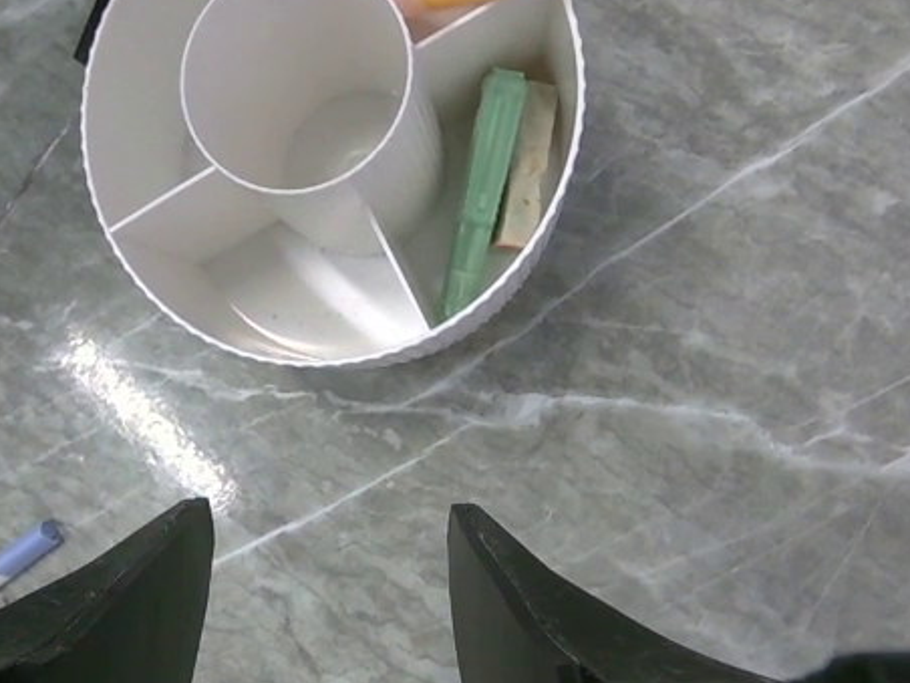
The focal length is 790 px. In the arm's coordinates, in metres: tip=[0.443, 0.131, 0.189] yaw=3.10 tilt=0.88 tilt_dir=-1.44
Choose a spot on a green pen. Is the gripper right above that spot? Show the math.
Green pen: pixel (502, 107)
Going straight down, the gripper lands at: (431, 463)
Offset right in the image ~ 0.030 m
Offset up in the image ~ 0.115 m
Image right, in the arm's axes = (cos(yaw), sin(yaw)) = (cos(3.10), sin(3.10)) = (-0.999, 0.042)
Image up, in the arm's axes = (-sin(yaw), cos(yaw)) = (-0.042, -0.999)
Move = offset right * image right + offset up * image up = 0.030 * (-0.999, 0.042) + 0.115 * (-0.042, -0.999) = (-0.035, -0.114) m
Goal = tip + move = (0.443, 0.131) + (-0.035, -0.114) = (0.408, 0.017) m
Length of the move = sqrt((-0.035)**2 + (-0.114)**2) = 0.119 m
Lined up (within 0.02 m)? 0.119 >= 0.02, so no
